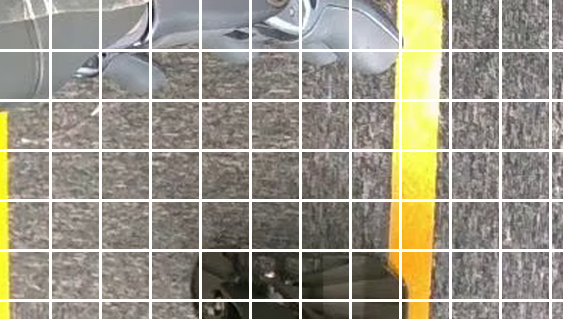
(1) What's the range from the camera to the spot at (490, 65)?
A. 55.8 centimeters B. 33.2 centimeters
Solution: A. 55.8 centimeters
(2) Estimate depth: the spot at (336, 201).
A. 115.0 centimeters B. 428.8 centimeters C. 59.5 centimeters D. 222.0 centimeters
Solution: C. 59.5 centimeters
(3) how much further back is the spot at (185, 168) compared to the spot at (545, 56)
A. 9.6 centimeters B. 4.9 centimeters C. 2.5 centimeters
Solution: A. 9.6 centimeters
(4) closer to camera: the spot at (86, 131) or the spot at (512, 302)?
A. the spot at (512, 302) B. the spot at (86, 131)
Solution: A. the spot at (512, 302)
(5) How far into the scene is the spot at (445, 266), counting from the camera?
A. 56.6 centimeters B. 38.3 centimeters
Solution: A. 56.6 centimeters
